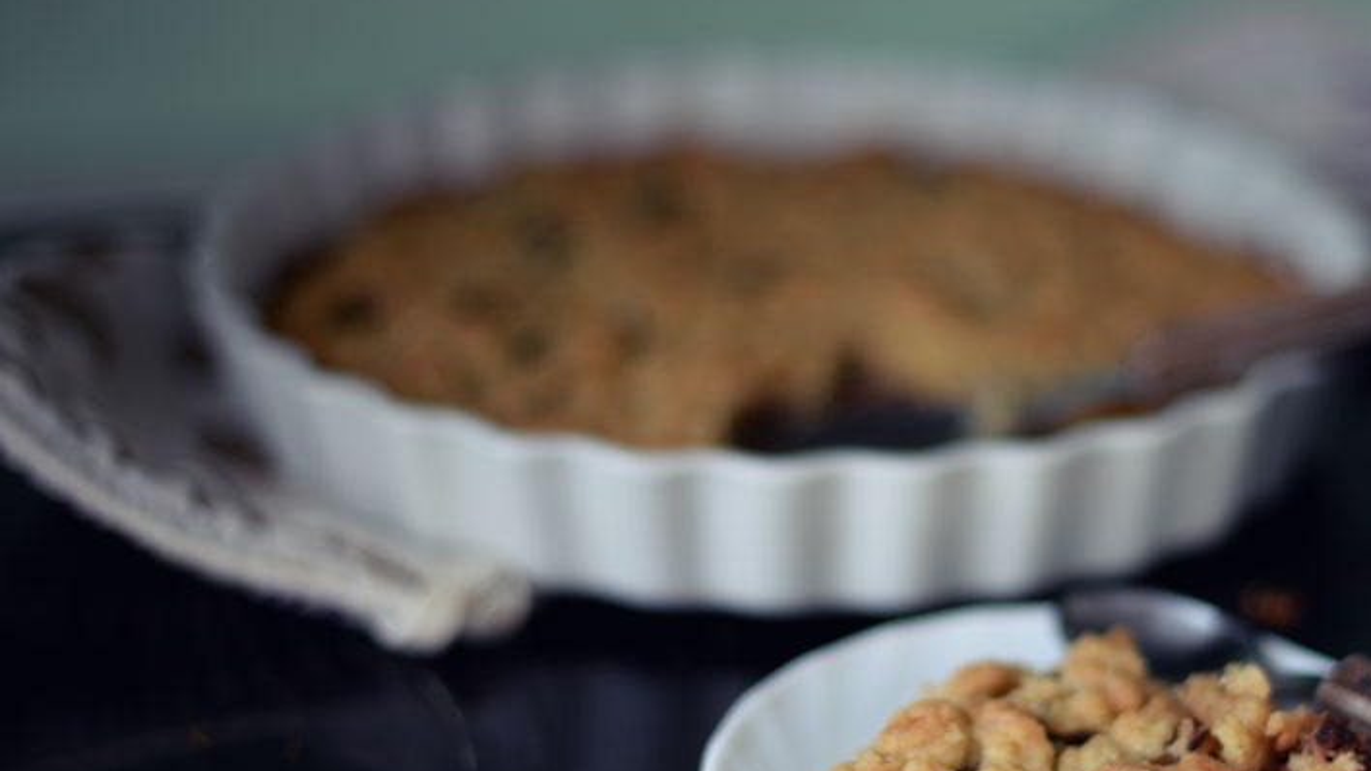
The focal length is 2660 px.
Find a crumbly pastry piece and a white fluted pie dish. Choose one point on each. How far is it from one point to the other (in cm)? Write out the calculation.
Crumbly pastry piece: at (740, 287), depth: about 69.2 cm
White fluted pie dish: at (783, 494), depth: about 56.7 cm
Offset in the image plane: about 5.7 cm
Depth offset = 69.2 - 56.7 = 12.5 cm
Distance = sqrt(offset in the image plane^2 + depth offset^2) = sqrt(5.7^2 + 12.5^2) = 13.7 cm
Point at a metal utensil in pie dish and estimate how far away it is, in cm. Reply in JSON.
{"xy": [1118, 382], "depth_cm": 64.3}
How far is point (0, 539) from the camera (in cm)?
63.2
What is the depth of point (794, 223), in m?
0.731
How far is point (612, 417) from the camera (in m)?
0.625
